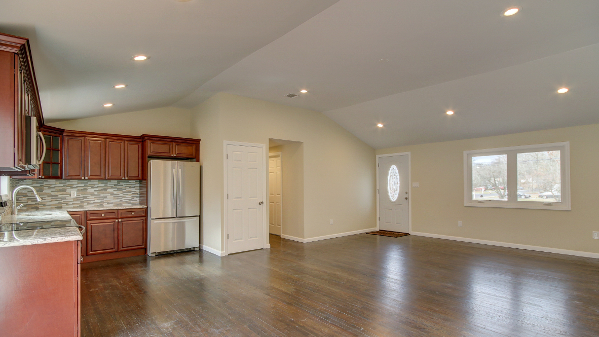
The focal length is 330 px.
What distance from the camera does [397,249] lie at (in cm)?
605

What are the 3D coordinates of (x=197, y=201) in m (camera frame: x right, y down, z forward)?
(-1.83, 0.60, 5.99)

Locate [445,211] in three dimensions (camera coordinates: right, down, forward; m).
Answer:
(3.17, 0.92, 7.11)

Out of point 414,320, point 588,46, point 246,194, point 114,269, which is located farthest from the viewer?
point 246,194

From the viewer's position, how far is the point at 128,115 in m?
6.10

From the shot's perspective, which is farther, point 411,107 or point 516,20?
point 411,107

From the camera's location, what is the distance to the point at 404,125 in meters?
6.90

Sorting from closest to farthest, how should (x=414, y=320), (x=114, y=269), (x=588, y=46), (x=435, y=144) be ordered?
(x=414, y=320) < (x=588, y=46) < (x=114, y=269) < (x=435, y=144)

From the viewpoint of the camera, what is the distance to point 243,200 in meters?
5.92

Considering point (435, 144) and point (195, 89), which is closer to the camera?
point (195, 89)

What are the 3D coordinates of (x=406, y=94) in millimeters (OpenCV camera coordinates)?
(1866, -1285, 5721)

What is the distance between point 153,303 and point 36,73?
2476mm

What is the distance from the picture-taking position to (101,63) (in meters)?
3.20

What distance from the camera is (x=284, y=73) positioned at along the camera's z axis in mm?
4667

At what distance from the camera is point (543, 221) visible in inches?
228

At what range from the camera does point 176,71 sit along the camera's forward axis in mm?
4005

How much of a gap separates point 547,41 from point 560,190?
3293 mm

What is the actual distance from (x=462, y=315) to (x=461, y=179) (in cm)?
444

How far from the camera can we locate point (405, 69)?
4458 mm

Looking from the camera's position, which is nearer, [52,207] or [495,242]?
[52,207]

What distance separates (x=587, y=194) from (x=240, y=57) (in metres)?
5.89

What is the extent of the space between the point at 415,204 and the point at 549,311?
15.1 ft

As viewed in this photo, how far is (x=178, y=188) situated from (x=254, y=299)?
2.98m
